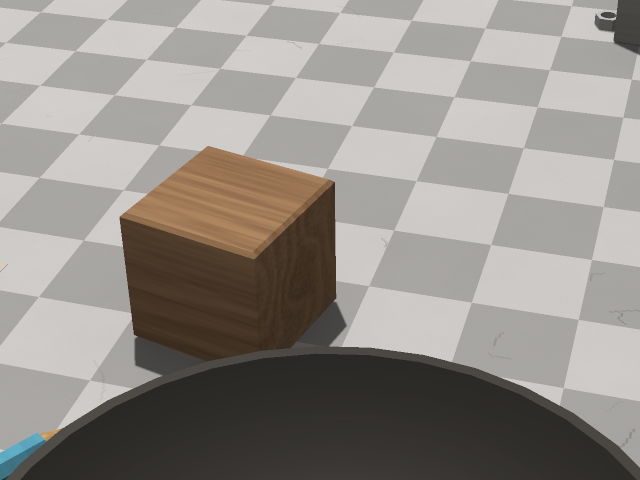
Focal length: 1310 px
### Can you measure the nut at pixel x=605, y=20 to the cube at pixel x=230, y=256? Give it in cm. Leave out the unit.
27.0

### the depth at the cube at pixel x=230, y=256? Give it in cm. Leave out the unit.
34.9

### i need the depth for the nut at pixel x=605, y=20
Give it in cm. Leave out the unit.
55.5

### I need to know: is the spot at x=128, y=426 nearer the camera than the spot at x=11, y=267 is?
yep

